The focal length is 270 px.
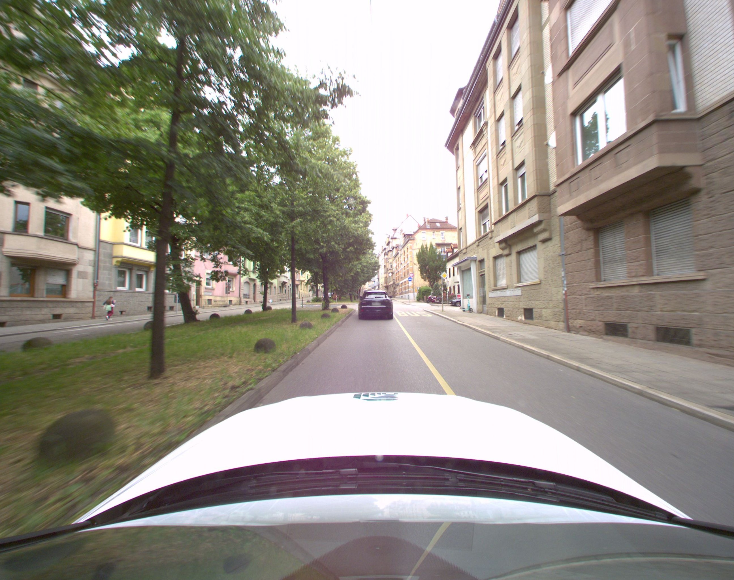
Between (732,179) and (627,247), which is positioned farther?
(627,247)

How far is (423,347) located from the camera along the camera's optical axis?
7.33m

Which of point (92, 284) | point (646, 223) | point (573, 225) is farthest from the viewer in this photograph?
point (92, 284)

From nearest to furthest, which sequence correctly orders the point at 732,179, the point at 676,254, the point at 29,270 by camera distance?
the point at 732,179 → the point at 676,254 → the point at 29,270

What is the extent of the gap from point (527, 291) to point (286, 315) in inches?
483

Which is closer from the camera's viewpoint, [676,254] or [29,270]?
[676,254]

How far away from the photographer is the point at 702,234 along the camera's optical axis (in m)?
5.49

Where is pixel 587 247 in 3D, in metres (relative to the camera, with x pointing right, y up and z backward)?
(6.67, 1.26, -8.50)

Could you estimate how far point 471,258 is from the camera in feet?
59.2

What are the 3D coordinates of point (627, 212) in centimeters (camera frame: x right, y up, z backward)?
(657, 194, -707)

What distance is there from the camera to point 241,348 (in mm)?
6423

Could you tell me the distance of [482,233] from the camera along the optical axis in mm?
17465

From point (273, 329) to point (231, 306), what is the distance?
95.2ft

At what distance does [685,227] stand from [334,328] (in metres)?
10.1

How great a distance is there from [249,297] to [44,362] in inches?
1435

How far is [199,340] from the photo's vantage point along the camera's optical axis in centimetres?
723

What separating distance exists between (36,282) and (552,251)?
96.7 ft

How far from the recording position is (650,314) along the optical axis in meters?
6.60

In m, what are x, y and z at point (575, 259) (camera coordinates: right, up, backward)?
(6.68, 0.92, -9.03)

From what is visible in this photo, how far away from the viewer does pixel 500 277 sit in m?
15.1

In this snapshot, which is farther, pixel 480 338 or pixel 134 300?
pixel 134 300

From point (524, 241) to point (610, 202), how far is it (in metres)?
4.96

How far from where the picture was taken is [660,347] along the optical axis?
6344 millimetres
